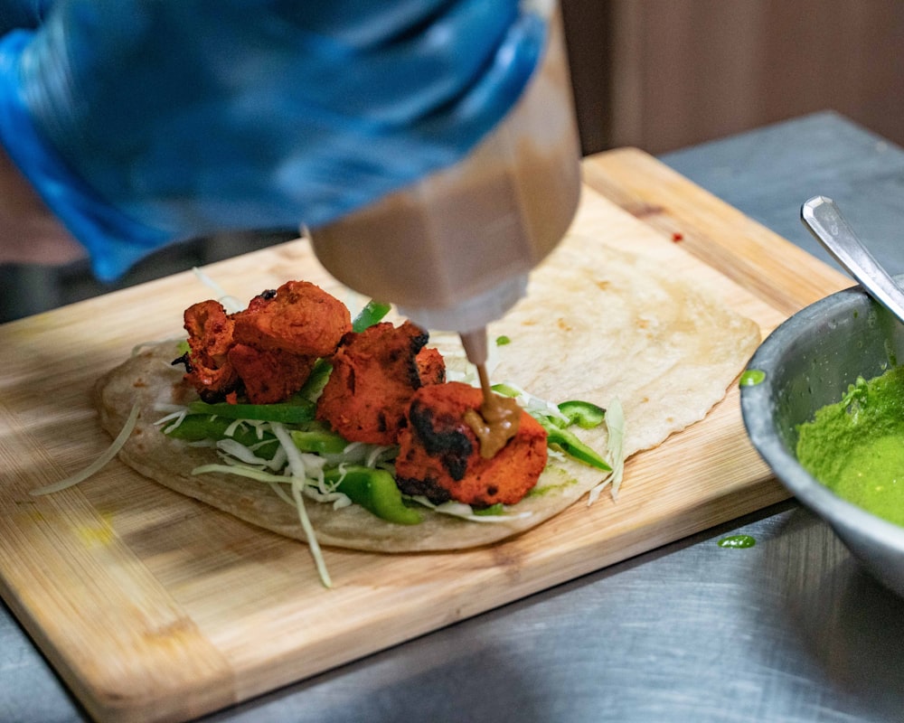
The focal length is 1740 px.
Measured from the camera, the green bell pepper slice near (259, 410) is 25 inches away.
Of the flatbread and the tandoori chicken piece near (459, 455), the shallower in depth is the tandoori chicken piece.
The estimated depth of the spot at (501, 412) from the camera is 23 inches.
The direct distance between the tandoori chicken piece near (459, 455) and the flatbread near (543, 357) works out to 4 inches.
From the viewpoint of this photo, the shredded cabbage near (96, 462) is 25 inches away.
